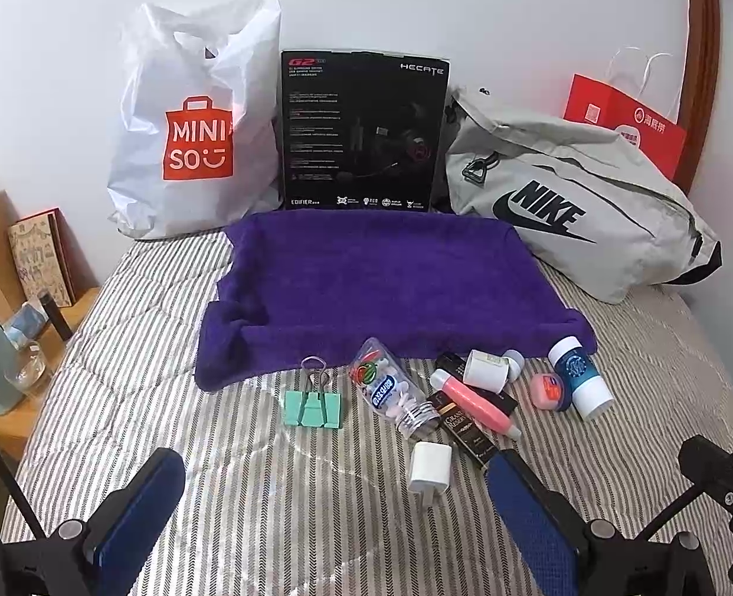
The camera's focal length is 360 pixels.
1. Estimate the distance between the camera and the fluffy purple towel at pixel (x=378, y=286). Use centimeters.
It's roughly 38.3 centimeters from the lens.
2. Quick check: how far is the bed at pixel (x=284, y=558) from the crinkled white plastic bag at pixel (x=195, y=121)? Use centimeters.
Somewhere around 42.7 centimeters.
3. Roughly how far is the grey fabric bag at pixel (x=579, y=198) from the white cube charger at pixel (x=429, y=465) in the actual scene? Use centimeters.
37.2 centimeters
